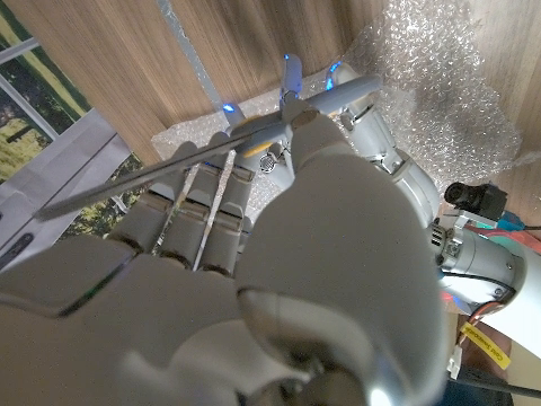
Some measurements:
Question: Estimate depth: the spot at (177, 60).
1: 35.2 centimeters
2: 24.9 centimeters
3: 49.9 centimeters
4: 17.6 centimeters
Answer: 1

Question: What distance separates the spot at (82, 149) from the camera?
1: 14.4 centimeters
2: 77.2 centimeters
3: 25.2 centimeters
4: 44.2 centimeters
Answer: 4

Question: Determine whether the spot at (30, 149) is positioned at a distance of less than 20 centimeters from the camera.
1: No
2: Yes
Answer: 1

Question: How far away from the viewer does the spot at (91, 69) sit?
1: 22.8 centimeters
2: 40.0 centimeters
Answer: 2

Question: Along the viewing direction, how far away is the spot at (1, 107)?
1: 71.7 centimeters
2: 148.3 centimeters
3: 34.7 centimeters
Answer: 3

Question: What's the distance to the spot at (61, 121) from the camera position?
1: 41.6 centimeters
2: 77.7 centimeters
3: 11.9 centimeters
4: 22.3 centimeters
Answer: 1

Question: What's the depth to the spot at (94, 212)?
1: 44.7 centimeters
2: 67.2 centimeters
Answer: 1

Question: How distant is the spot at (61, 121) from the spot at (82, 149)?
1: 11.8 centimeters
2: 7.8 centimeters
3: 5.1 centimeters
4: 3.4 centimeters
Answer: 3

